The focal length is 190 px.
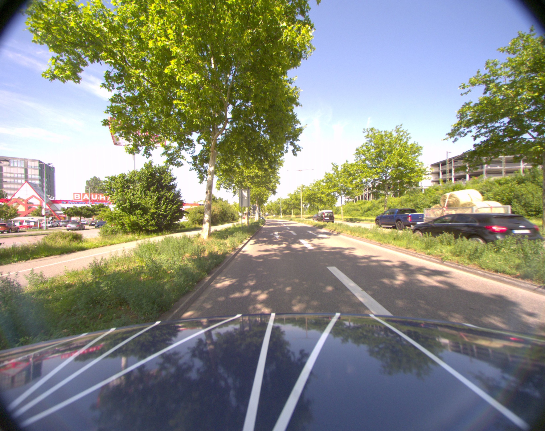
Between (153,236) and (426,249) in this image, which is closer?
(426,249)

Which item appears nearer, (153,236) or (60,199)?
(153,236)

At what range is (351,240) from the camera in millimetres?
11273

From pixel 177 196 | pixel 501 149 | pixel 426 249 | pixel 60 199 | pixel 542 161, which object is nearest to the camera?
pixel 426 249

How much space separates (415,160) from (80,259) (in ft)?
91.3

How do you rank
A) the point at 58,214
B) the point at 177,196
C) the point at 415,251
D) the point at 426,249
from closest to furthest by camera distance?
the point at 426,249 → the point at 415,251 → the point at 177,196 → the point at 58,214

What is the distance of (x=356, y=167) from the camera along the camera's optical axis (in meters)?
27.6

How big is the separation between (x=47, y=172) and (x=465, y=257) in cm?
5627

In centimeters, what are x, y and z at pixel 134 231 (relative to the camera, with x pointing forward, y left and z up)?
(1471, 1069, -108)

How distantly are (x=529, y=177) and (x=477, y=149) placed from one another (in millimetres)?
19737

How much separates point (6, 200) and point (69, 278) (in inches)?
231

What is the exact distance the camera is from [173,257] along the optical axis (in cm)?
601

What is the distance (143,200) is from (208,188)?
30.7ft

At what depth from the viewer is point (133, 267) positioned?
6.08m

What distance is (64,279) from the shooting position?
4.90 m

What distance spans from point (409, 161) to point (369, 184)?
312 inches

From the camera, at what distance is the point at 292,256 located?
7.49 m

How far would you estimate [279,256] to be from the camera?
7.52 meters

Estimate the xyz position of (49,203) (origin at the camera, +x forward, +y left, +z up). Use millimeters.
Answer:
(72250, 84449, 5455)

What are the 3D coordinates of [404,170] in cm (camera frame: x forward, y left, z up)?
(2272, -1548, 563)

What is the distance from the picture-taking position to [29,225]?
34602mm

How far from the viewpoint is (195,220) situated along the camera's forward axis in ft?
86.6

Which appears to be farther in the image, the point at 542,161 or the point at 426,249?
the point at 542,161
